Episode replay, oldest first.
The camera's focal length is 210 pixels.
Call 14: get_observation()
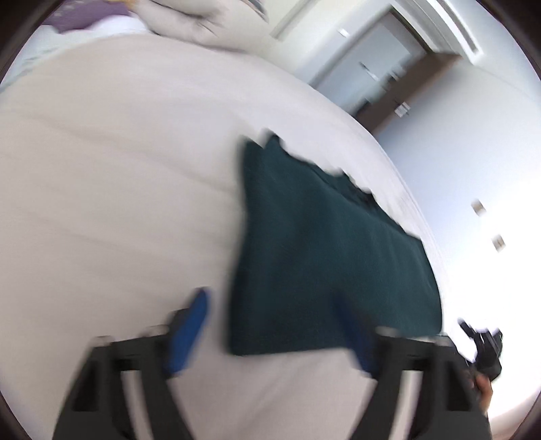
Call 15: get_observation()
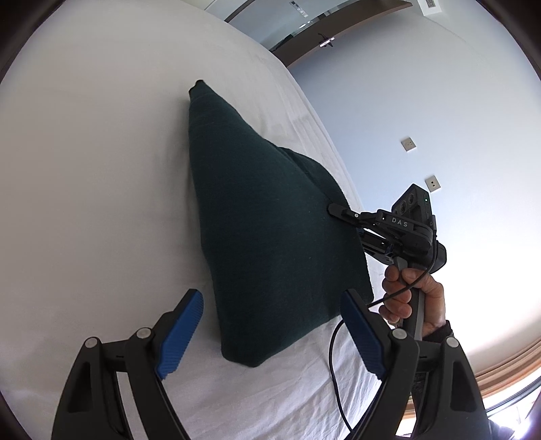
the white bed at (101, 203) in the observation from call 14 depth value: 11.0 centimeters
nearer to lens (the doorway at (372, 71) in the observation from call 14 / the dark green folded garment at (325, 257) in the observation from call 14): the dark green folded garment
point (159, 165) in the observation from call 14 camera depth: 15.7 centimeters
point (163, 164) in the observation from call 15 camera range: 17.1 centimeters
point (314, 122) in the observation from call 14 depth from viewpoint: 51.1 centimeters
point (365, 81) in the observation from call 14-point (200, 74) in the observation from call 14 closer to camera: point (200, 74) in the observation from call 14
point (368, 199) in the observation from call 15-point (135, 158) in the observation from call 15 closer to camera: point (135, 158) in the observation from call 15
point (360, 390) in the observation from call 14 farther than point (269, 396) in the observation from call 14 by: 4.1 centimeters
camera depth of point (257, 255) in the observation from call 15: 15.2 centimeters
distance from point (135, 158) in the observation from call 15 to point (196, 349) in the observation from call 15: 16.7 centimeters
